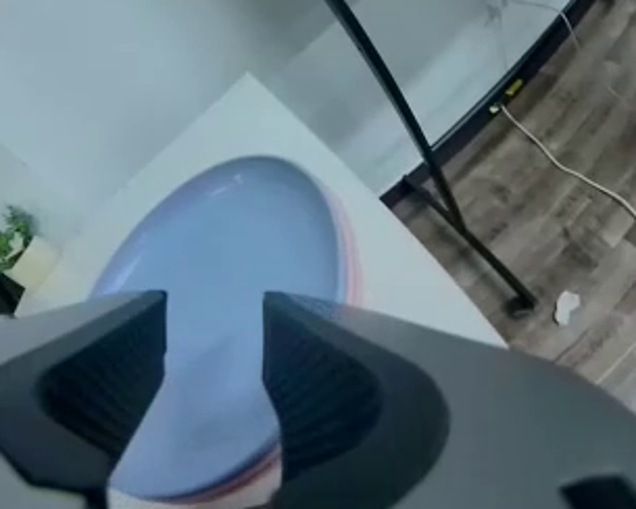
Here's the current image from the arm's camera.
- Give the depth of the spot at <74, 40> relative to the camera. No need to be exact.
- About 47 centimetres from the camera.
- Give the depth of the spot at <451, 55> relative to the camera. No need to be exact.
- About 87 centimetres from the camera.
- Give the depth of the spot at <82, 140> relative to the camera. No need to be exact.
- About 65 centimetres from the camera.
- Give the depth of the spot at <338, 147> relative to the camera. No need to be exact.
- About 94 centimetres from the camera.
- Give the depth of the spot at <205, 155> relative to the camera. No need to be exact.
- About 45 centimetres from the camera.
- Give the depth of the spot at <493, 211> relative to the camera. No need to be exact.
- About 99 centimetres from the camera.
